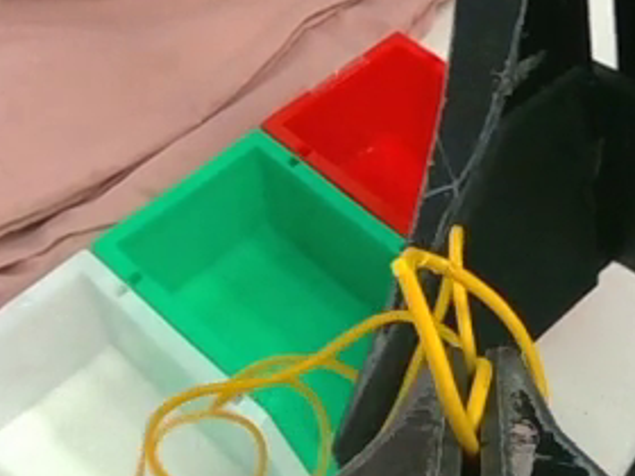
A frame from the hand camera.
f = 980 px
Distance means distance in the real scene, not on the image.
Q: Length of the straight line joining point (189, 295) and point (107, 180)?
A: I get 9.0 cm.
Q: Length of the straight line joining point (73, 198) and point (71, 465)?
A: I get 16.3 cm.
Q: Length of the straight line joining point (73, 48) and point (150, 418)?
A: I get 27.2 cm.
Q: Compute the depth of point (73, 48) in camera coordinates.
A: 69.8 cm from the camera.
